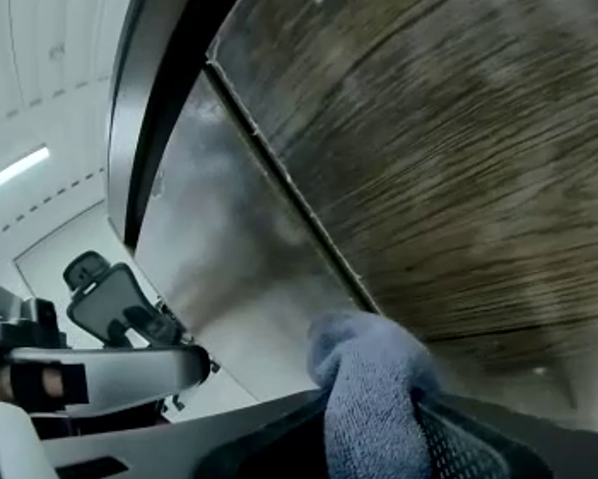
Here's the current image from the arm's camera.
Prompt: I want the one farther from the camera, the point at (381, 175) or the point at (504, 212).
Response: point at (381, 175)

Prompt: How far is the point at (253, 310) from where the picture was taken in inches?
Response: 8.8

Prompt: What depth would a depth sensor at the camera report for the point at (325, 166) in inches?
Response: 4.4

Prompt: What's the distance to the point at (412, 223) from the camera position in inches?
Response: 3.8

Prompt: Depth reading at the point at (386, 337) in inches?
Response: 3.7

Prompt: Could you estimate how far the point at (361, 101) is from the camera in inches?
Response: 3.5

